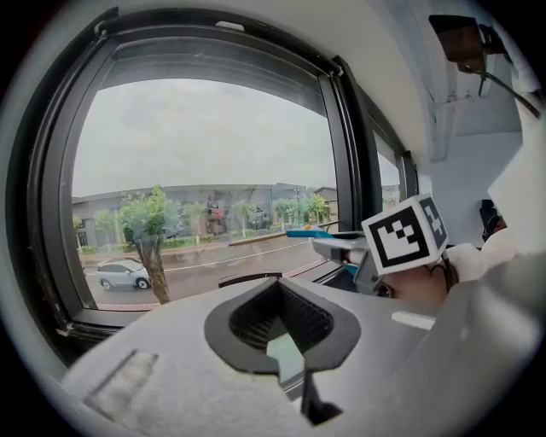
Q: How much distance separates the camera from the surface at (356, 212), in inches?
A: About 14.0 inches from the camera.
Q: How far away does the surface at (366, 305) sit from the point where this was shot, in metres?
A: 0.055 metres, roughly.
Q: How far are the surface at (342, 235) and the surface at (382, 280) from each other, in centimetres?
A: The distance is about 12.6 centimetres.
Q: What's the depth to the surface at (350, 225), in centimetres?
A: Maybe 37.3 centimetres.
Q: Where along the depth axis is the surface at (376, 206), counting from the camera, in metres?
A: The camera is 0.335 metres from the surface at (376, 206).
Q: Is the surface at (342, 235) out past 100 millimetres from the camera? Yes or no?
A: yes
